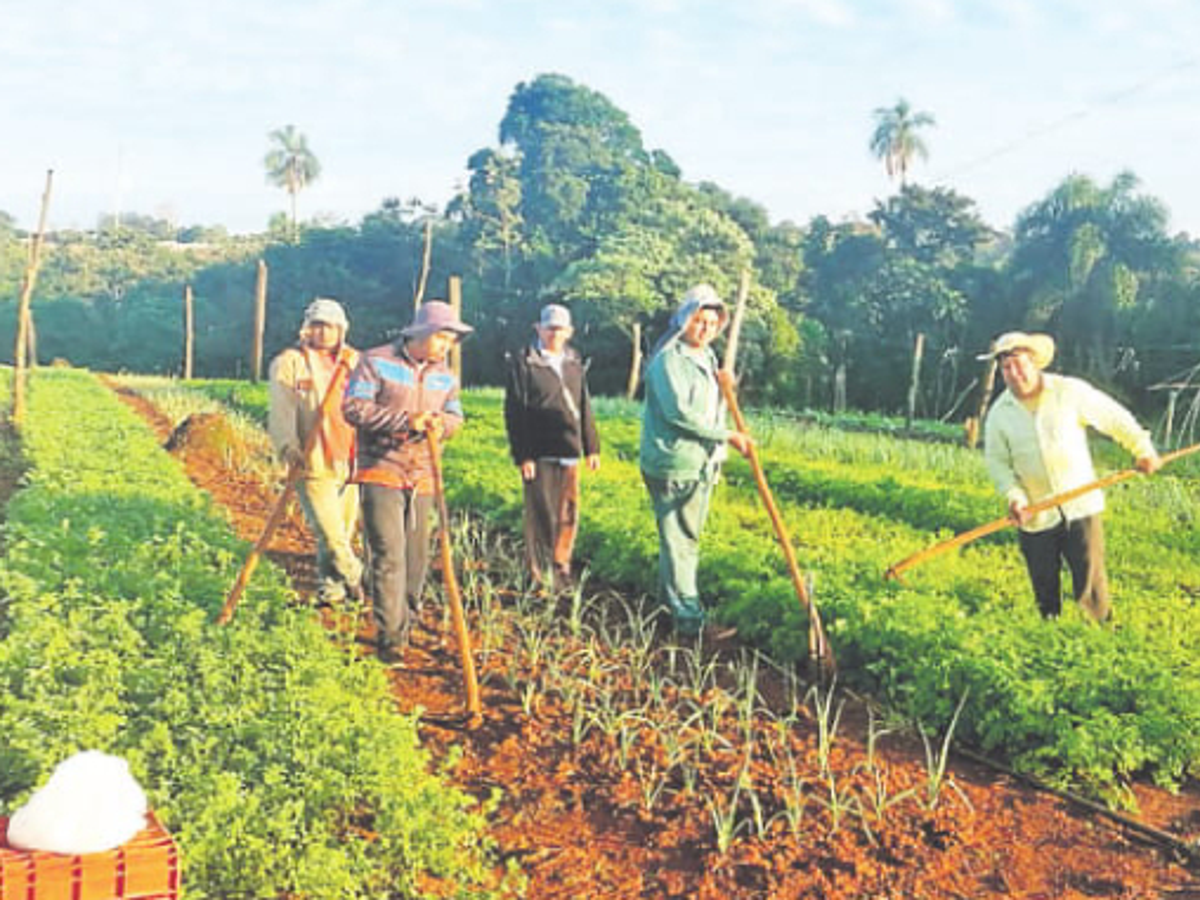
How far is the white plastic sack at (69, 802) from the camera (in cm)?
209.8
